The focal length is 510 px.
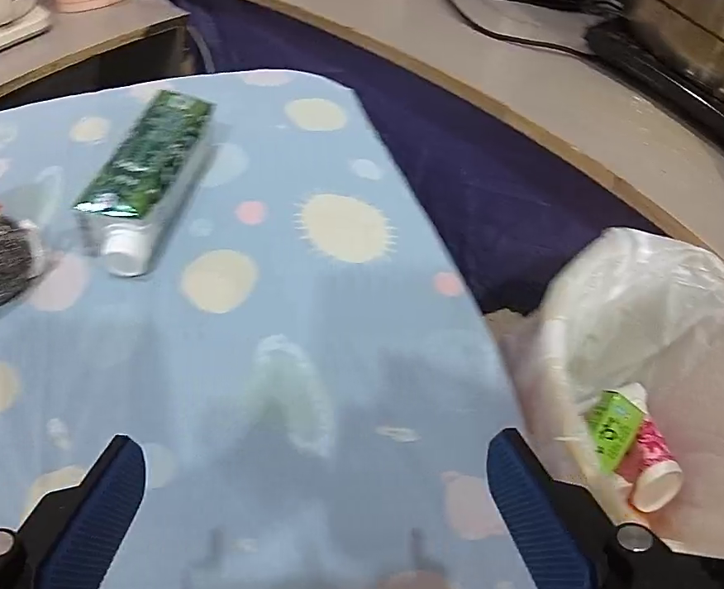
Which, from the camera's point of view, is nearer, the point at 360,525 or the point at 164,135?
the point at 360,525

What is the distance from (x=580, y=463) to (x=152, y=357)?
0.234 m

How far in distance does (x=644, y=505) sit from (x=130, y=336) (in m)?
0.428

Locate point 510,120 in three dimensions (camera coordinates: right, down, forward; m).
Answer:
(0.134, -0.154, 0.423)

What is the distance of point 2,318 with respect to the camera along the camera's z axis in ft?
0.831

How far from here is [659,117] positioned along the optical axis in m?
0.479

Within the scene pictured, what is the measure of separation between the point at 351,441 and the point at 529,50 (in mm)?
486

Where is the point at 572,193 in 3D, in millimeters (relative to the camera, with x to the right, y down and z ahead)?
(225, -106, 502)

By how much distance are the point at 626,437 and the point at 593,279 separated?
0.161 m

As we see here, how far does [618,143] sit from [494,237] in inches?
8.73

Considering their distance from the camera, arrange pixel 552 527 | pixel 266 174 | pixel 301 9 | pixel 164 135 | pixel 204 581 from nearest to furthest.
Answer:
pixel 552 527
pixel 204 581
pixel 164 135
pixel 266 174
pixel 301 9

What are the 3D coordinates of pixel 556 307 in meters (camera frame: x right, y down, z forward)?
(0.117, 0.007, 0.289)

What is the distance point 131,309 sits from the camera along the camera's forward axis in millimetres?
275

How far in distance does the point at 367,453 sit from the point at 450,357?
0.080m

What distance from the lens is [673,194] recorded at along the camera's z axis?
0.381m

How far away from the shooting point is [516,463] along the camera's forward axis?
9.9cm

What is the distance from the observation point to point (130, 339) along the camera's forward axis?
26.3 cm

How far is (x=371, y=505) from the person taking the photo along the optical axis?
0.233 meters

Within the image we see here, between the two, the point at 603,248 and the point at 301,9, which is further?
the point at 301,9

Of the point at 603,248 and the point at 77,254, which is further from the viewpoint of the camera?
the point at 603,248

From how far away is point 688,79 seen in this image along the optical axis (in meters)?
0.464

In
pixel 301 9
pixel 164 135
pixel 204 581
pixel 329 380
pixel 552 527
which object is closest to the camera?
pixel 552 527

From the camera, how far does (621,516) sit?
0.712 feet
